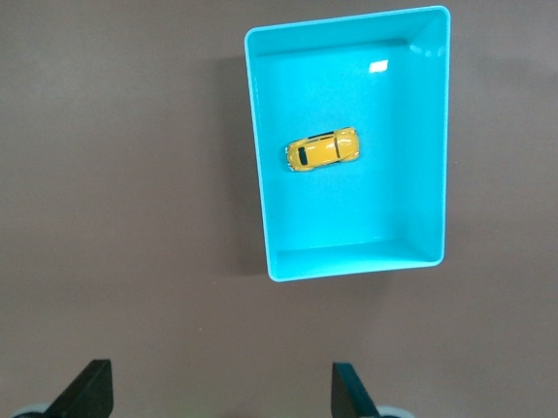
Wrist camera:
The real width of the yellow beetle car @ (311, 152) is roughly 45 millimetres.
